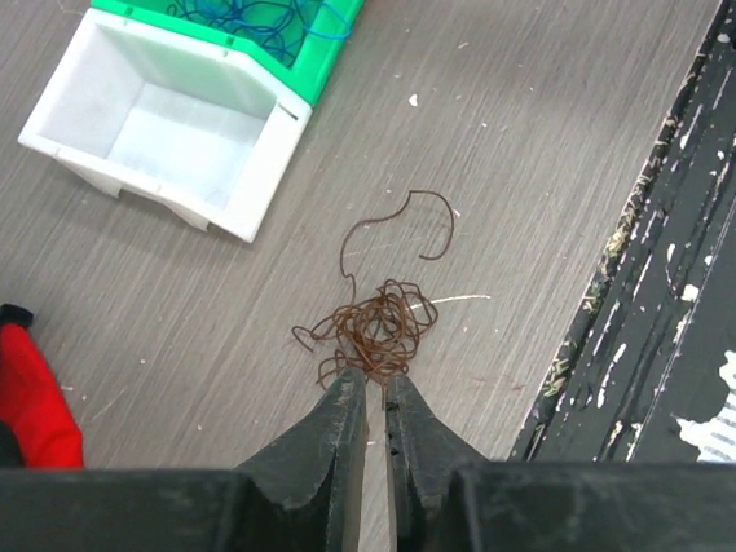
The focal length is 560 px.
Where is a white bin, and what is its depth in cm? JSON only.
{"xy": [166, 116], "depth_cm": 49.0}
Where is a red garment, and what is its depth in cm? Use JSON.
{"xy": [25, 401], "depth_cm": 44.1}
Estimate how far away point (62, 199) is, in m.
0.487
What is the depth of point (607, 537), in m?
0.032
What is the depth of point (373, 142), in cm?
46.2
